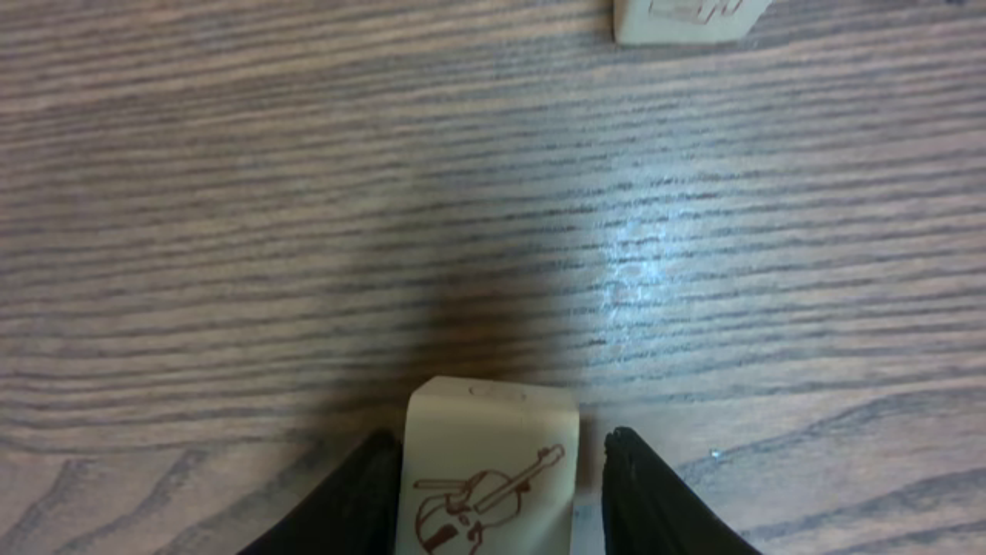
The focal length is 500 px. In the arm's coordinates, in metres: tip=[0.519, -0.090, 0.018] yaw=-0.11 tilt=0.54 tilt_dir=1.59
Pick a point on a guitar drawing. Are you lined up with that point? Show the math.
Guitar drawing: at (481, 503)
Spot straight below the gripper: (490, 455)
Gap right in the image ~ -0.001 m
Gap up in the image ~ -0.005 m
Image right, in the arm's axes = (cos(yaw), sin(yaw)) = (cos(-0.11), sin(-0.11)) = (0.994, -0.110)
Image up, in the arm's axes = (-sin(yaw), cos(yaw)) = (0.110, 0.994)
Move = gap right * image right + gap up * image up = -0.001 * (0.994, -0.110) + (-0.005) * (0.110, 0.994) = (-0.002, -0.005) m
Target = tip + move = (0.519, -0.090) + (-0.002, -0.005) = (0.517, -0.095) m
Distance to move = sqrt((-0.002)**2 + (-0.005)**2) = 0.005 m
Lined up (within 0.02 m)? 0.005 < 0.02, so yes
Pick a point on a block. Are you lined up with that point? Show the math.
Block: at (490, 430)
Spot straight below the gripper: (490, 455)
Gap right in the image ~ 0.000 m
Gap up in the image ~ 0.007 m
Image right, in the arm's axes = (cos(yaw), sin(yaw)) = (cos(-0.11), sin(-0.11)) = (0.994, -0.110)
Image up, in the arm's axes = (-sin(yaw), cos(yaw)) = (0.110, 0.994)
Move = gap right * image right + gap up * image up = 0.000 * (0.994, -0.110) + 0.007 * (0.110, 0.994) = (0.001, 0.007) m
Target = tip + move = (0.519, -0.090) + (0.001, 0.007) = (0.520, -0.083) m
Distance to move = sqrt(0.001**2 + 0.007**2) = 0.007 m
Lined up (within 0.02 m)? 0.007 < 0.02, so yes
